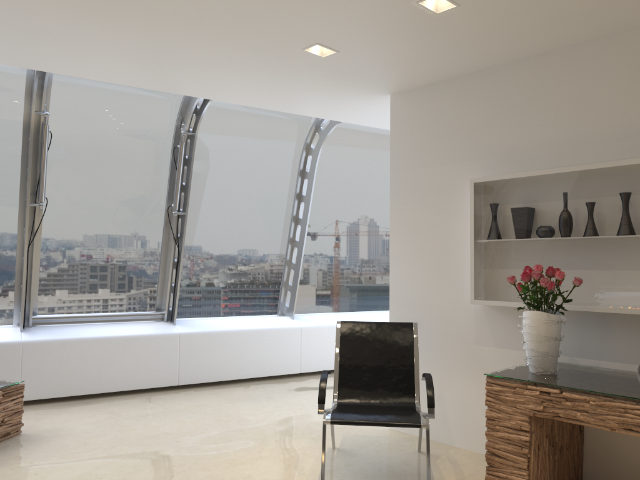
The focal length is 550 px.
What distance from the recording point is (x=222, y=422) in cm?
487

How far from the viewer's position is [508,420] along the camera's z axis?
3.17 m

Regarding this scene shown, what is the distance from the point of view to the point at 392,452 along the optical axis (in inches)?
163

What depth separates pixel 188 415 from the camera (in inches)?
201

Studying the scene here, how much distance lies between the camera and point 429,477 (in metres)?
3.34

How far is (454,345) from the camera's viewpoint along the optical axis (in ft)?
14.2

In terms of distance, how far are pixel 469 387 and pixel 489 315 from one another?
1.90 feet

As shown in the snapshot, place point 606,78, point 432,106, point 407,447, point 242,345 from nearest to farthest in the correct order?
point 606,78 < point 407,447 < point 432,106 < point 242,345

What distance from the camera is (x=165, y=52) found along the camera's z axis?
3984 millimetres

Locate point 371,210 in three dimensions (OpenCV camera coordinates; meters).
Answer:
(0.72, -0.41, 7.69)

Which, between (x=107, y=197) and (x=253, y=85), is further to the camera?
(x=107, y=197)

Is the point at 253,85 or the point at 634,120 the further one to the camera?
the point at 253,85

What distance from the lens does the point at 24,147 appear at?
5.41m

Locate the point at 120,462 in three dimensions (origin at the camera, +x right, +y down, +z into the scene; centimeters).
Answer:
(-139, 155, 386)

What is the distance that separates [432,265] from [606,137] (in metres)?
1.58

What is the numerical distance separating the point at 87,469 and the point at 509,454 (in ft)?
8.93

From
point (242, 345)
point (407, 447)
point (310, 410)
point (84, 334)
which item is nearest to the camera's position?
point (407, 447)

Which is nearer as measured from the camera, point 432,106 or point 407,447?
point 407,447

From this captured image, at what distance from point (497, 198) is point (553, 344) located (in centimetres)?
114

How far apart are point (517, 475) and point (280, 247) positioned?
4.50m

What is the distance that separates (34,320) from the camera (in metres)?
5.71

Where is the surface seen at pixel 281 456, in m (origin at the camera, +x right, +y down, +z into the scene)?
(-0.28, 1.57, 4.02)

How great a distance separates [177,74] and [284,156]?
253 centimetres
